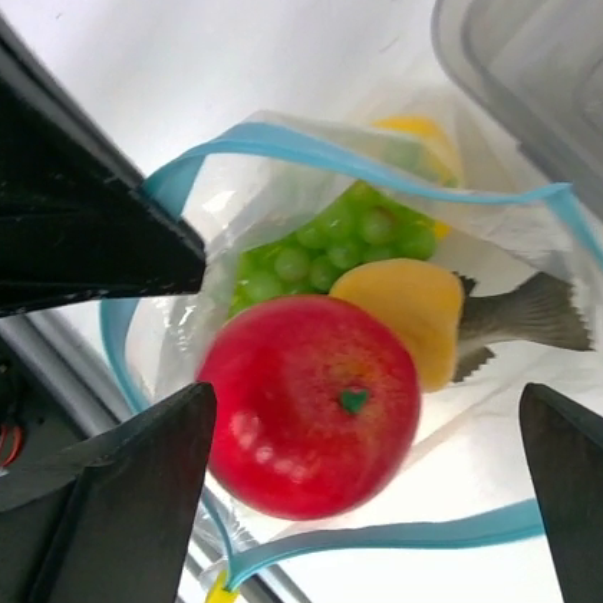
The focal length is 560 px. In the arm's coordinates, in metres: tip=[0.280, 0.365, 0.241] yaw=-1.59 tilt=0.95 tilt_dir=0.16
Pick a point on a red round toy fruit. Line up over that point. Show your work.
Red round toy fruit: pixel (309, 424)
Spot straight below the gripper: (388, 390)
Offset right in the picture ~ -0.021 m
Offset up in the picture ~ -0.009 m
Picture right, in the arm's axes = (cos(yaw), sin(yaw)) = (cos(-1.59), sin(-1.59)) = (-0.019, -1.000)
Picture up, in the arm's axes = (-sin(yaw), cos(yaw)) = (1.000, -0.019)
Move = offset right * picture right + offset up * picture up = -0.021 * (-0.019, -1.000) + (-0.009) * (1.000, -0.019) = (-0.009, 0.021) m
Target = tip + move = (0.280, 0.365) + (-0.009, 0.021) = (0.271, 0.386) m
Length of the move = sqrt((-0.009)**2 + 0.021**2) = 0.023 m
Lined up before moving (within 0.02 m)? 0.023 >= 0.02, so no
